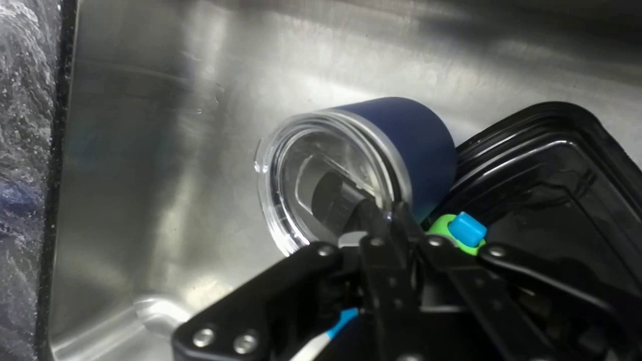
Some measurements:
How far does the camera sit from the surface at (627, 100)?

roughly 25.4 centimeters

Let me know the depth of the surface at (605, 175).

roughly 22.5 centimeters

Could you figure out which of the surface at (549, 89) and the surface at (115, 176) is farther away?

the surface at (115, 176)

